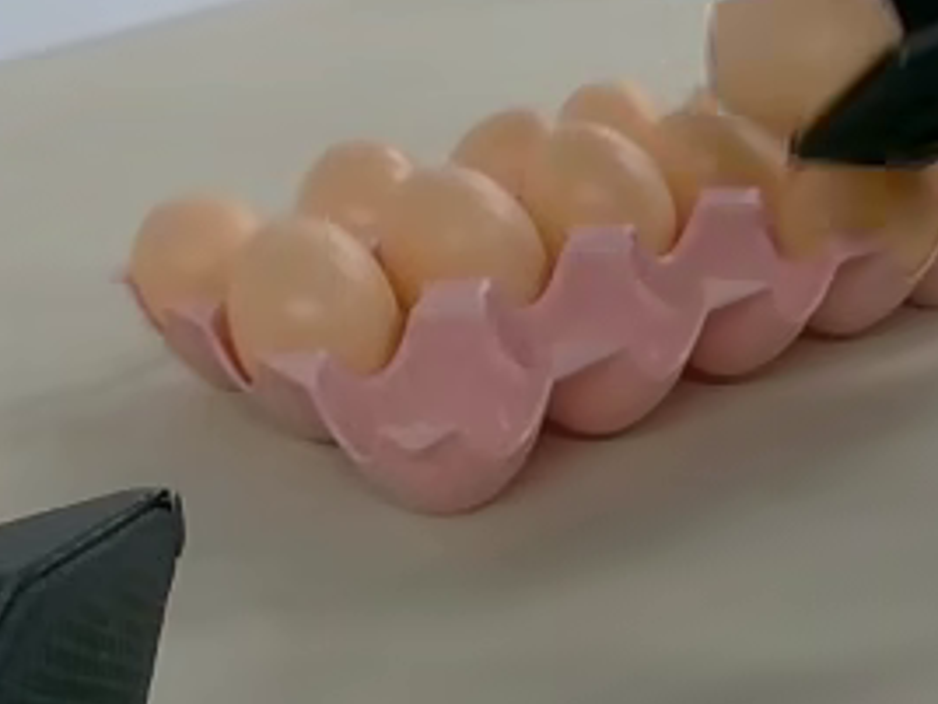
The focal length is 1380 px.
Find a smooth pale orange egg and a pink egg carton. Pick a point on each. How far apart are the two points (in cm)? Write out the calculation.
Smooth pale orange egg: at (460, 225), depth ≈ 31.6 cm
Pink egg carton: at (491, 373), depth ≈ 28.9 cm
Difference in the image plane ≈ 3.6 cm
Depth difference = 31.6 - 28.9 = 2.7 cm
Total distance = sqrt(difference in the image plane^2 + depth difference^2) = sqrt(3.6^2 + 2.7^2) = 4.5 cm
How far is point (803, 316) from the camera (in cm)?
33.0
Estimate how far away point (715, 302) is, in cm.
31.2
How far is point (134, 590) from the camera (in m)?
0.09
